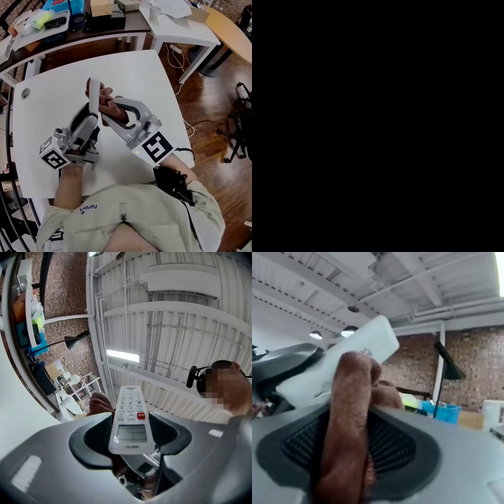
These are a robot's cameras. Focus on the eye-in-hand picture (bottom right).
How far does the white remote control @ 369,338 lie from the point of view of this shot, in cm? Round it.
About 12 centimetres.

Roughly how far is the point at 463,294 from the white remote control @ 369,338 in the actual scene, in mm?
It comes to 3176 millimetres.

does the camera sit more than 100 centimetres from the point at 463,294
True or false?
True

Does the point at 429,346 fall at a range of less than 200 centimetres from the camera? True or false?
False

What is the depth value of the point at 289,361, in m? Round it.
The point at 289,361 sits about 0.10 metres away.

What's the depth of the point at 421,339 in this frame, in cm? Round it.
315 centimetres, roughly.

